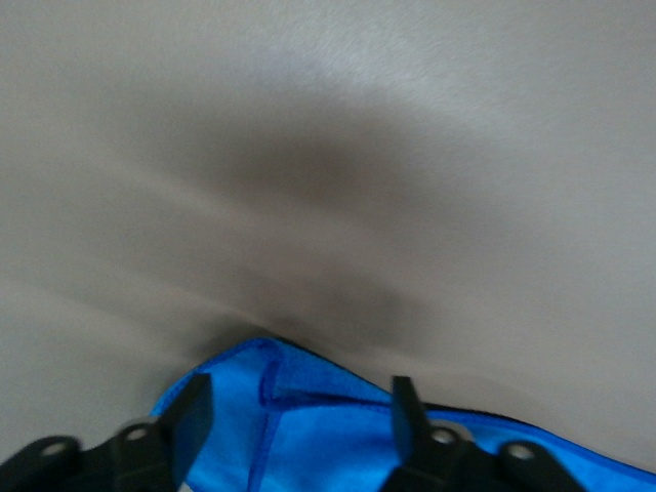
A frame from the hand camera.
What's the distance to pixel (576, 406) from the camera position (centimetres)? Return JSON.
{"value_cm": 21.0}

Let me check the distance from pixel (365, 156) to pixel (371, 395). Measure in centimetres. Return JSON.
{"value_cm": 11.5}

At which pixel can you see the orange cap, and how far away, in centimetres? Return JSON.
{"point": null, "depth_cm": null}

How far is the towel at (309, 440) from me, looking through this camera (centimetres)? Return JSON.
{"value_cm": 20.5}

